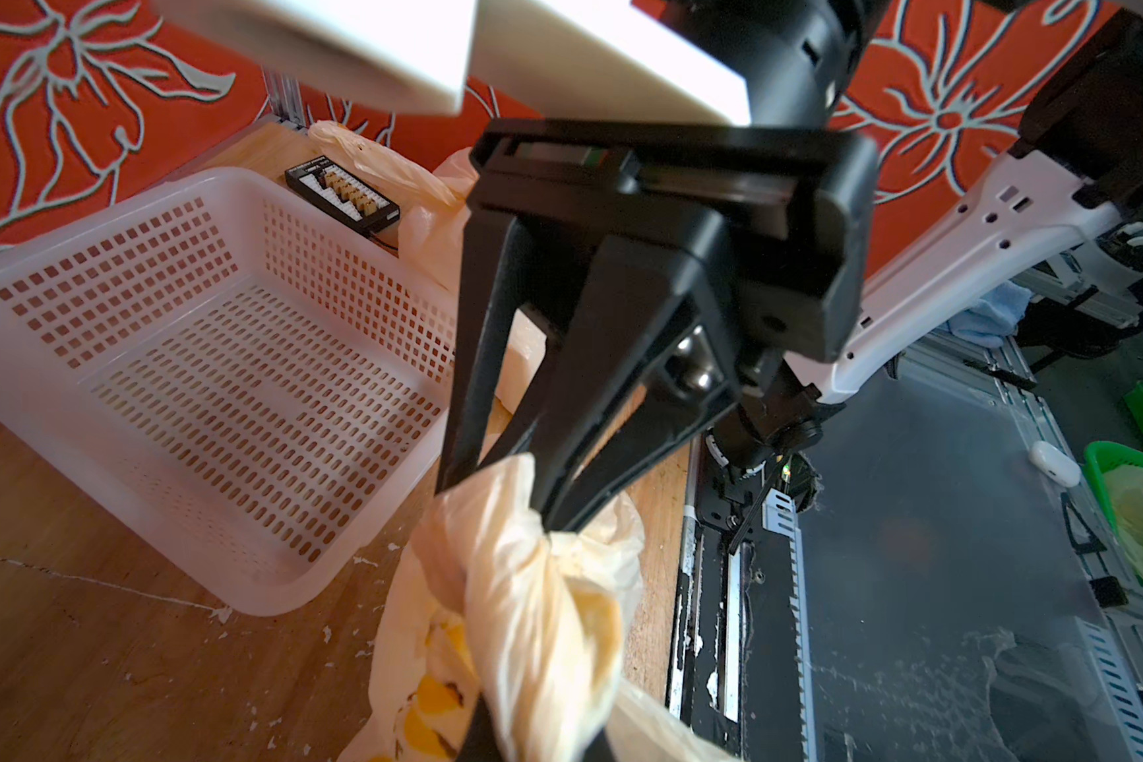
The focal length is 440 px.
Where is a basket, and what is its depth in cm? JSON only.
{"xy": [210, 351], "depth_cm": 43.6}
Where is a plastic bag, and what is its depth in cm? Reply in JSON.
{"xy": [544, 593], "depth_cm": 8.0}
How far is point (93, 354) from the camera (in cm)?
39.4
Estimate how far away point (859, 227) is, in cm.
8.7
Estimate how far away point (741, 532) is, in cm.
45.6
